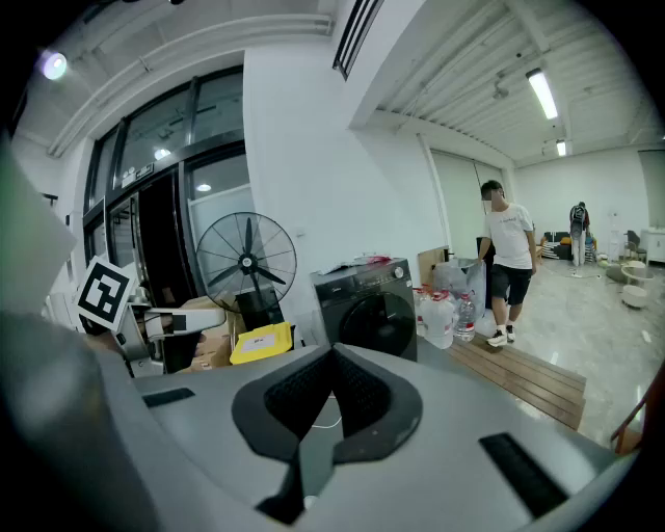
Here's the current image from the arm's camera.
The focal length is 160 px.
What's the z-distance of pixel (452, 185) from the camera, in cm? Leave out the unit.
206.7

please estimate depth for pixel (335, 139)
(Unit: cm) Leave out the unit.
145.3

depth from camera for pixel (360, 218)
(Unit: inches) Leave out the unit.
62.0

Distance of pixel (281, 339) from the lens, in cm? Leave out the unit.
87.3

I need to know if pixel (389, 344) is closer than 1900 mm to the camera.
Yes

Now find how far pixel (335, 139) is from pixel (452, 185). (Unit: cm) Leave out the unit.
206.7

